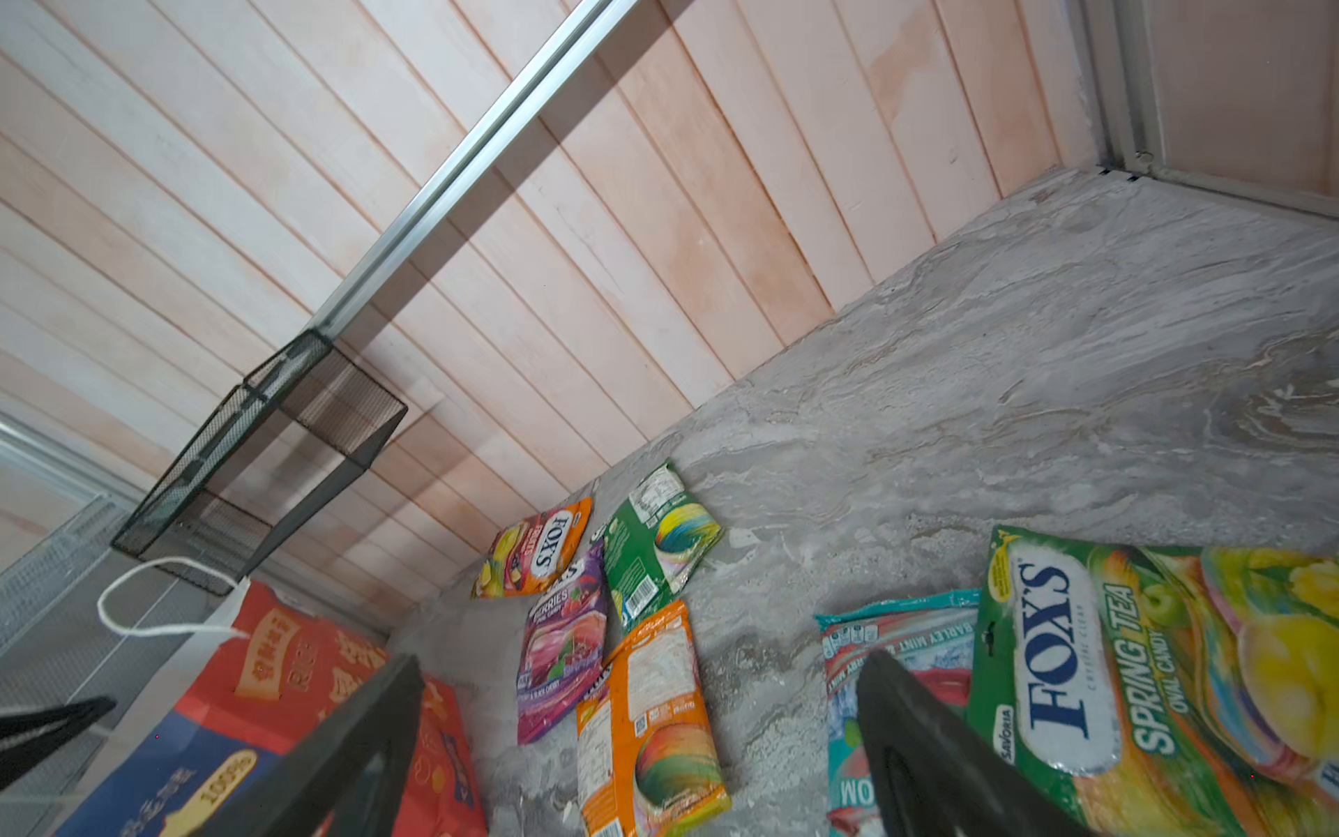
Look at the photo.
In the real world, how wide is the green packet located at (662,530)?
Edge to edge, the green packet located at (662,530) spans 0.128 meters.
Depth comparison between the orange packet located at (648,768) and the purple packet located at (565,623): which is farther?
Between the purple packet located at (565,623) and the orange packet located at (648,768), the one that lies farther from the camera is the purple packet.
